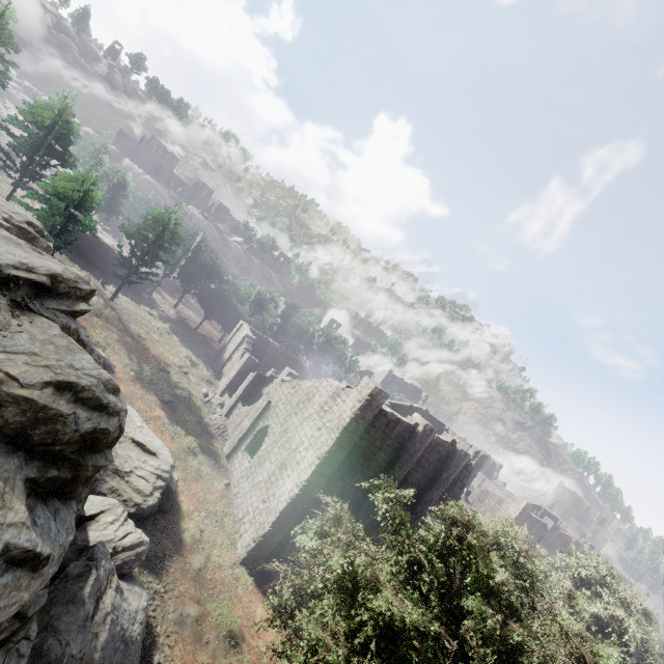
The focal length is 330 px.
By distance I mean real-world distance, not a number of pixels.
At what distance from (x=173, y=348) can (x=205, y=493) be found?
1943 centimetres

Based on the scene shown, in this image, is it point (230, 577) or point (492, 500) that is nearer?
point (230, 577)

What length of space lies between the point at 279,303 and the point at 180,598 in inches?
1912

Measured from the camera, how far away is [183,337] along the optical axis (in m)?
43.1

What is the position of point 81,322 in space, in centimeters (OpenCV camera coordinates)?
(-1966, -77, 2605)

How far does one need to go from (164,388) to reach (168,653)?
19.4 meters

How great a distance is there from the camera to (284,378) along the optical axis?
27.5 metres

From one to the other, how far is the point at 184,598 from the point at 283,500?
609 centimetres

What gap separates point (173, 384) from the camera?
30.0 meters

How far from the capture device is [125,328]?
3108 centimetres

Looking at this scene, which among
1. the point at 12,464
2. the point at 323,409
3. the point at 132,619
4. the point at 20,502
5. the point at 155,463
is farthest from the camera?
the point at 323,409

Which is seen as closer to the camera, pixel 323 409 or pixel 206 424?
pixel 323 409

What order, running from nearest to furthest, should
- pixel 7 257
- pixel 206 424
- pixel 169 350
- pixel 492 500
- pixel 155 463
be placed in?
pixel 7 257, pixel 155 463, pixel 206 424, pixel 169 350, pixel 492 500

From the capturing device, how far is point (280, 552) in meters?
20.1

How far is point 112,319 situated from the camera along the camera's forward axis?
30.7 metres

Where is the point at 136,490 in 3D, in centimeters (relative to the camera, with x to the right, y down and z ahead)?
(-908, 734, 1541)

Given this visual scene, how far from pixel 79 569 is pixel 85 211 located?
69.5ft

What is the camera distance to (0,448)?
5.13m

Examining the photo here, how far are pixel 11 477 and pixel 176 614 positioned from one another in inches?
524

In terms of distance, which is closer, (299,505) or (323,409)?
(299,505)

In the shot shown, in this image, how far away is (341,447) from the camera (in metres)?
18.8

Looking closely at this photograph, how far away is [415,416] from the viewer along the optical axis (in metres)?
21.5

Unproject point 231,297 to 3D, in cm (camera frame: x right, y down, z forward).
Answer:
(-1529, -531, 5069)
